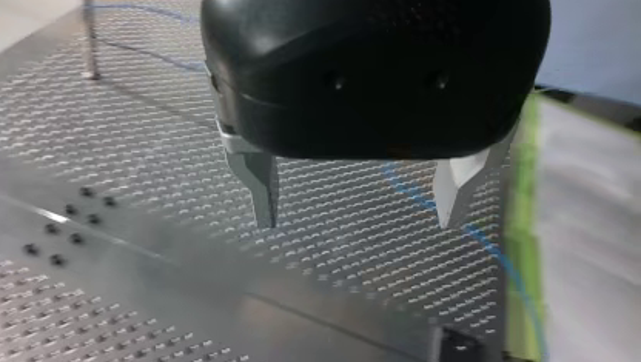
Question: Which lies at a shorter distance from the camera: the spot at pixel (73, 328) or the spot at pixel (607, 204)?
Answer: Of the spot at pixel (73, 328) and the spot at pixel (607, 204), the shallower in depth is the spot at pixel (73, 328).

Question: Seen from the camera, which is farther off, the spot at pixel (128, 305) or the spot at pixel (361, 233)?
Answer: Of the spot at pixel (128, 305) and the spot at pixel (361, 233), the one sitting further away is the spot at pixel (361, 233).

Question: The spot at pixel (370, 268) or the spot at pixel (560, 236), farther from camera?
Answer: Of the spot at pixel (370, 268) and the spot at pixel (560, 236), the camera is farther from the spot at pixel (560, 236).

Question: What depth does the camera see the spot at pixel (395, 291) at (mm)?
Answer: Seen from the camera, the spot at pixel (395, 291) lies at a depth of 563 mm.

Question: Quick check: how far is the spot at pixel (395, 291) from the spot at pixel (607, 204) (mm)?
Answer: As the crow flies, the spot at pixel (395, 291) to the spot at pixel (607, 204) is 484 mm.

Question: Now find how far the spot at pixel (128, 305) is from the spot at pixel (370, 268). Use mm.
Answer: The spot at pixel (370, 268) and the spot at pixel (128, 305) sit about 277 mm from each other.

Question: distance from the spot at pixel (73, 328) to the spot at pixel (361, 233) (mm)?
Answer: Going straight from the spot at pixel (73, 328) to the spot at pixel (361, 233) covers 343 mm.

